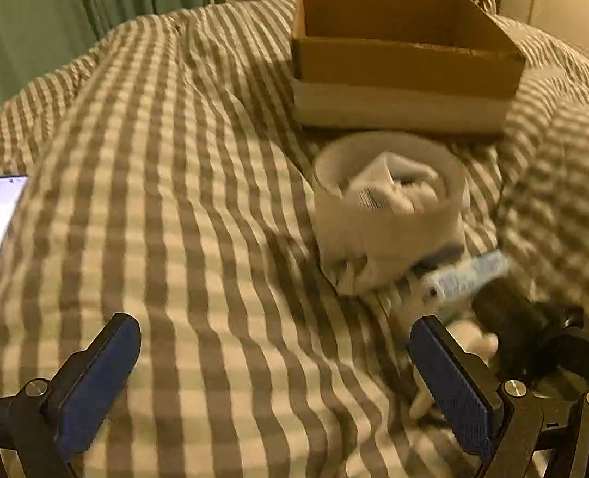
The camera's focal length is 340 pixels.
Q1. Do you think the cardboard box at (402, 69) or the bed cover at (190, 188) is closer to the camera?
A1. bed cover

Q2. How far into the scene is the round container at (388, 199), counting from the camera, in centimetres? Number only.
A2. 15.8

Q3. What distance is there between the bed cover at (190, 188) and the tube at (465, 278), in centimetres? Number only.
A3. 16.5

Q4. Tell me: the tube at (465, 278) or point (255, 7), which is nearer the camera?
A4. tube at (465, 278)

